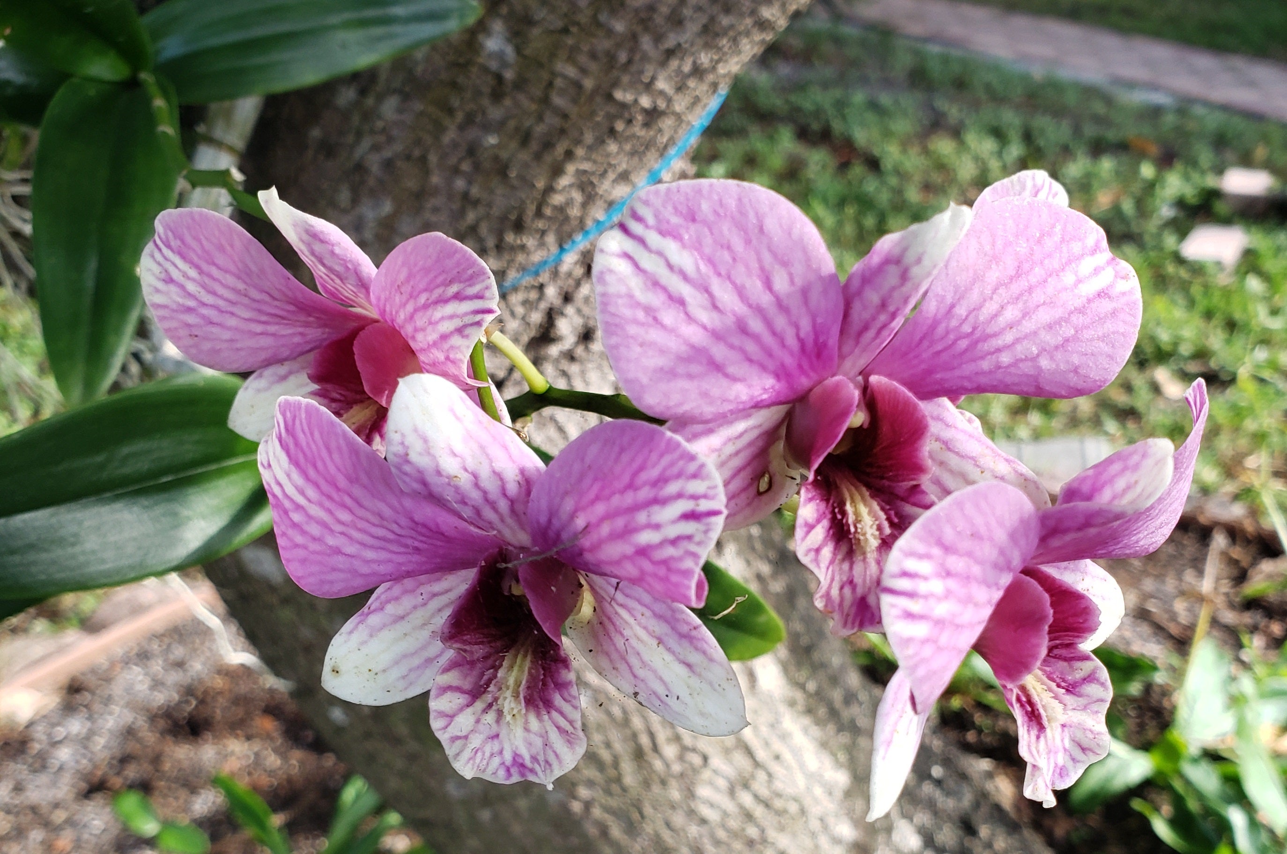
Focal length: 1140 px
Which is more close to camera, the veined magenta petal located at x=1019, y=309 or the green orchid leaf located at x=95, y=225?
the veined magenta petal
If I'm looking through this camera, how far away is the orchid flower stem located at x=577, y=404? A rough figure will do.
approx. 17 cm
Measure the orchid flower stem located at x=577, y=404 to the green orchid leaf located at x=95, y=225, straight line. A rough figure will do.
approx. 14 cm
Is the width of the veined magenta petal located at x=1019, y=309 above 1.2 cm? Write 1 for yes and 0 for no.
1
